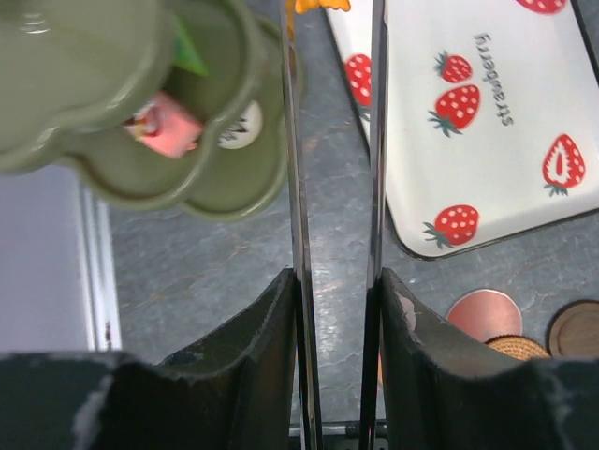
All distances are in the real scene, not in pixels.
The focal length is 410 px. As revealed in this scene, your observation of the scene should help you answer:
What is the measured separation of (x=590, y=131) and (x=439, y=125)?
166 millimetres

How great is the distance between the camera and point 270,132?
0.483 meters

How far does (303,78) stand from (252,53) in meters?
0.143

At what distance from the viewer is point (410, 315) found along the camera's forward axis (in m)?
0.094

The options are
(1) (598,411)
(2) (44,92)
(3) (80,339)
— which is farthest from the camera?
(3) (80,339)

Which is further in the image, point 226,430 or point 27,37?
point 27,37

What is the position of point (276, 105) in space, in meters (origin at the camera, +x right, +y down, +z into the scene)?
(-0.025, -0.140, 0.482)

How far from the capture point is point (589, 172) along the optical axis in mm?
416

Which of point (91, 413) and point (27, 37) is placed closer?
point (91, 413)

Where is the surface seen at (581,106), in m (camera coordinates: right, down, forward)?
(0.314, -0.132, 0.417)

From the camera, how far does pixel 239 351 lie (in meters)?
0.078

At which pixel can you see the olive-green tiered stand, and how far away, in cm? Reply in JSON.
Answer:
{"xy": [221, 177], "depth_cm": 49.7}

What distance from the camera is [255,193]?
0.488 metres

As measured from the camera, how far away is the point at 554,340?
423 mm

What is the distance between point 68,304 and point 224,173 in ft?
0.934

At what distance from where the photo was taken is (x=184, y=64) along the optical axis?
0.353 m

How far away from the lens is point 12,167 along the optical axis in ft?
0.882

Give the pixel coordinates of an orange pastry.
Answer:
[319,1]

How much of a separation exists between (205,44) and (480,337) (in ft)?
1.363
